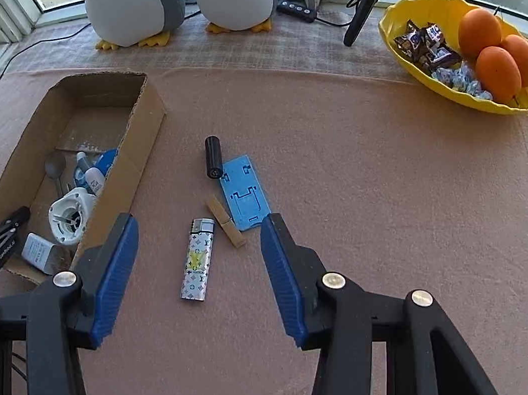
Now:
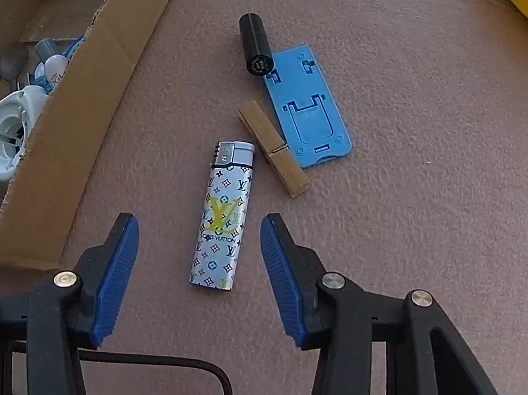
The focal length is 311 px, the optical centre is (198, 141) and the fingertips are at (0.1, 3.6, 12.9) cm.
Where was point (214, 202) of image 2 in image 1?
[191, 253]
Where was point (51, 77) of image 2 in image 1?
[91, 183]
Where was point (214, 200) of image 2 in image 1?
[191, 251]
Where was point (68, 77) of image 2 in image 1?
[106, 188]
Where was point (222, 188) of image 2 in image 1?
[195, 245]
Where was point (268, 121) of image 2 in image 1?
[221, 206]
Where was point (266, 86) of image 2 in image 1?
[221, 184]
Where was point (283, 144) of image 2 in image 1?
[229, 219]
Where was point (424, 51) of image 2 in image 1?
[330, 144]
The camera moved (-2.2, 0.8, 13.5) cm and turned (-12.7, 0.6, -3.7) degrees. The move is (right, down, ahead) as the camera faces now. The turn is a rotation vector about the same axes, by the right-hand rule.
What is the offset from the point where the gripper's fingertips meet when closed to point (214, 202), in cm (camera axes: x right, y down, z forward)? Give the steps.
Same point in image 1: (191, 253)
Lens distortion: small
Corrected for the turn = (191, 253) rotated by (12.7, -0.6, 3.7) degrees = (183, 179)
Shift in x = 183 − 214 = -31 px
Pixels from centre = 183 − 198 = -15 px
Depth = (focal length × move right − pixels from centre × move ahead) ÷ shift = (311 × (-2.2) − (-15) × 13.5) ÷ (-31) = (-684.2 − (-202.5)) ÷ (-31) = -481.7 ÷ (-31) = 15.5 cm
Right of the camera = (x − centre x) × depth ÷ focal length = (214 − 198) × 15.5 ÷ 311 = 0.8 cm
Down from the camera = (y − centre y) × depth ÷ focal length = (202 − 141) × 15.5 ÷ 311 = 3.0 cm
Offset = (right, down, depth) − fingertips = (0.8, 3.0, 15.5) − (0.1, 3.6, 12.9) = (0.7, -0.6, 2.6) cm
Between the fingers? no
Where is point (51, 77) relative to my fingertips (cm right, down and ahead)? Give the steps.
Same point in image 1: (91, 183)
Lens distortion: too large to triangulate
Depth by eye ≈ 18.9 cm
Right of the camera ≈ -9.9 cm
Down from the camera ≈ -4.3 cm
Offset = (right, down, depth) − fingertips = (-9.9, -4.3, 18.9) − (0.1, 3.6, 12.9) = (-10.0, -7.9, 6.0) cm
Between the fingers? no
